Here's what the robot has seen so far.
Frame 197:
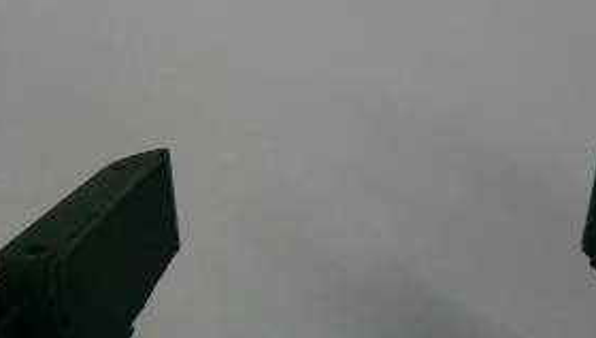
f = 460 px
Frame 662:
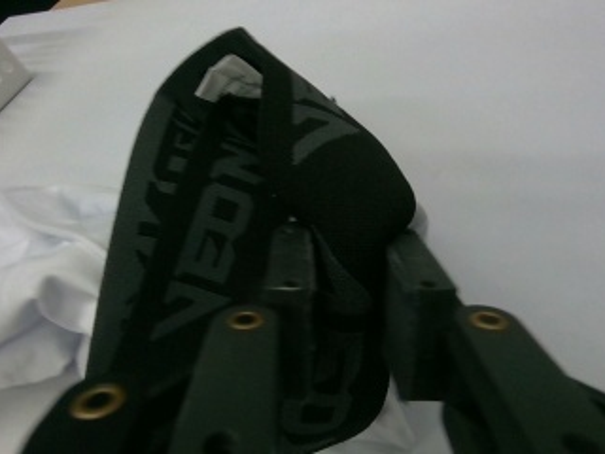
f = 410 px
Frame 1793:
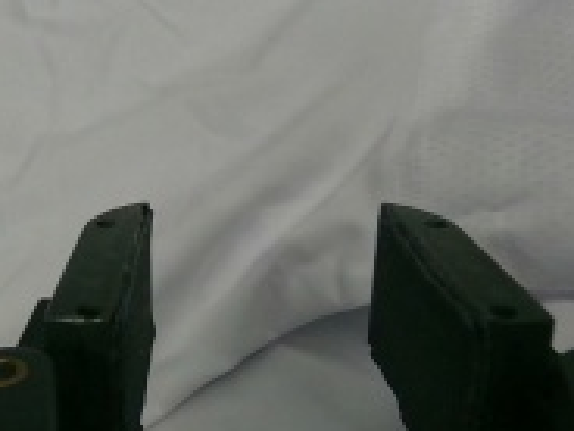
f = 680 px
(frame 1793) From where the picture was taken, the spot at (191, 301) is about 14.4 centimetres away.
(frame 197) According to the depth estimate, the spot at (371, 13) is 23.3 centimetres from the camera.
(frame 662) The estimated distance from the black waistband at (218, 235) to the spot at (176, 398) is 5.7 centimetres.
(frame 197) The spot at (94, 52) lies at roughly 23.3 centimetres from the camera.
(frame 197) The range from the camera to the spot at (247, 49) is 22.3 centimetres.
